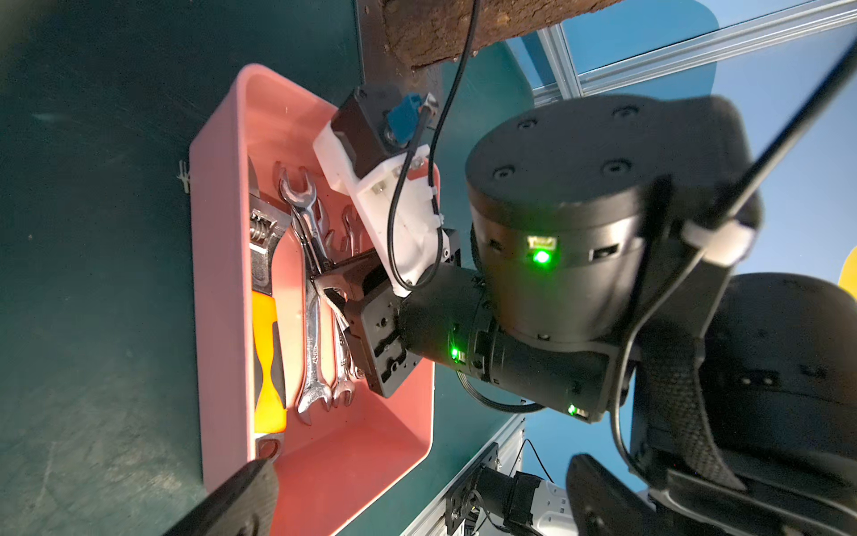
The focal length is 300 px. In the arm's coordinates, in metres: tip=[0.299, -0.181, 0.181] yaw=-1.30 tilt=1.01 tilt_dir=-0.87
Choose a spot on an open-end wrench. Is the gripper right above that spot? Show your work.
Open-end wrench: at (306, 218)
Going straight down, the gripper lands at: (208, 347)
Error right in the picture: about 0.065 m
Error up in the picture: about 0.078 m
Picture right, in the arm's axes = (cos(yaw), sin(yaw)) = (cos(-1.30), sin(-1.30)) = (0.267, -0.964)
Picture up, in the arm's axes = (-sin(yaw), cos(yaw)) = (0.964, 0.267)
Move = error right * picture right + error up * picture up = 0.065 * (0.267, -0.964) + 0.078 * (0.964, 0.267) = (0.093, -0.042) m
Goal = tip + move = (0.299, -0.181) + (0.093, -0.042) = (0.392, -0.223) m
Length of the move = sqrt(0.093^2 + (-0.042)^2) = 0.102 m
Lined up (within 0.02 m)? 0.102 >= 0.02, so no
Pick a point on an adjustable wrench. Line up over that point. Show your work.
Adjustable wrench: at (263, 324)
Going straight down, the gripper lands at: (208, 347)
Error right in the picture: about 0.027 m
Error up in the picture: about 0.010 m
Picture right, in the arm's axes = (cos(yaw), sin(yaw)) = (cos(-1.30), sin(-1.30)) = (0.267, -0.964)
Picture up, in the arm's axes = (-sin(yaw), cos(yaw)) = (0.964, 0.267)
Move = error right * picture right + error up * picture up = 0.027 * (0.267, -0.964) + 0.010 * (0.964, 0.267) = (0.017, -0.023) m
Goal = tip + move = (0.299, -0.181) + (0.017, -0.023) = (0.316, -0.204) m
Length of the move = sqrt(0.017^2 + (-0.023)^2) = 0.029 m
Lined up before moving (within 0.02 m)? 0.029 >= 0.02, so no
